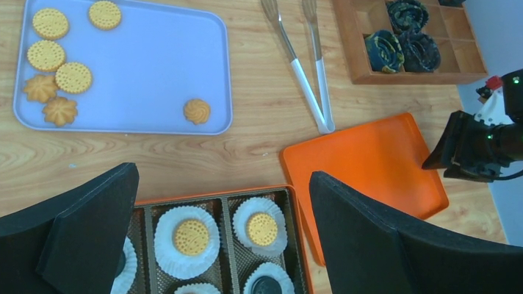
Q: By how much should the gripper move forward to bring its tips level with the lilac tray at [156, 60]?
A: 33.1 cm
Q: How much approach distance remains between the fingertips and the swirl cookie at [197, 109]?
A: 26.8 cm
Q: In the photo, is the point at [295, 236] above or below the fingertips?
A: Below
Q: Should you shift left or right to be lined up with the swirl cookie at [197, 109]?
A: Left
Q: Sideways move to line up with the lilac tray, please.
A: Left 11.2 cm
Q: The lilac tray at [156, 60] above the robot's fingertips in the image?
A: Yes
